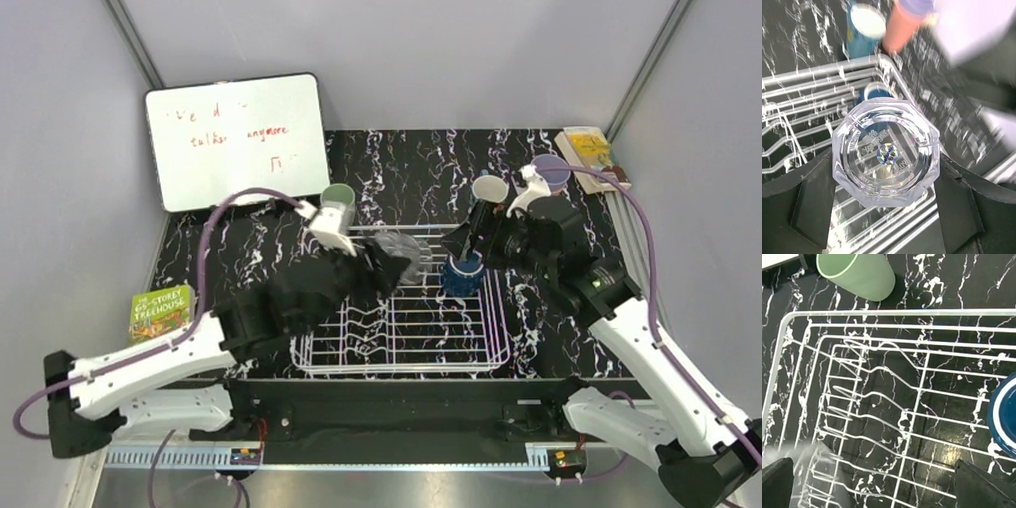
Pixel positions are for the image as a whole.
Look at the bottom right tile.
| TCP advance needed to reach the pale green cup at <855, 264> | 32.5 cm |
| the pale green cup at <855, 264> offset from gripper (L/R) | 2.2 cm left |
